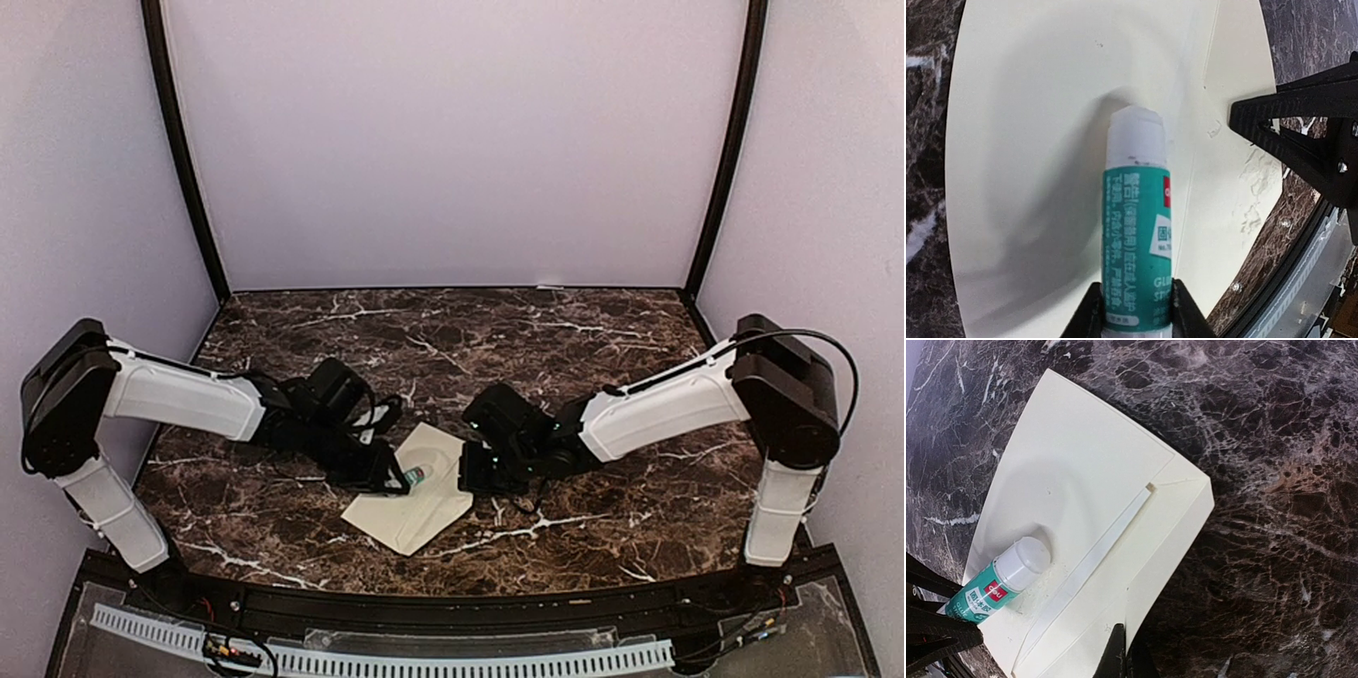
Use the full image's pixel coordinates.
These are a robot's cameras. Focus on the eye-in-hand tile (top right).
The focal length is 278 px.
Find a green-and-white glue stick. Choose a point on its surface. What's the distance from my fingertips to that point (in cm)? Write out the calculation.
Where the fingertips would meet: at (1136, 291), depth: about 9.2 cm
Green-and-white glue stick: at (1139, 217), depth: about 8.0 cm
Forward = object depth - fingertip depth = 8.0 - 9.2 = -1.2 cm
Right of the fingertips: about 0.0 cm
Down from the fingertips: about -3.3 cm
Total distance = sqrt(forward^2 + right^2 + down^2) = sqrt((-1.2)^2 + 0.0^2 + (-3.3)^2) = 3.5 cm
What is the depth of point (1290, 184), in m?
0.214
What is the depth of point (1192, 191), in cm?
13.7
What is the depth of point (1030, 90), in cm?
8.8
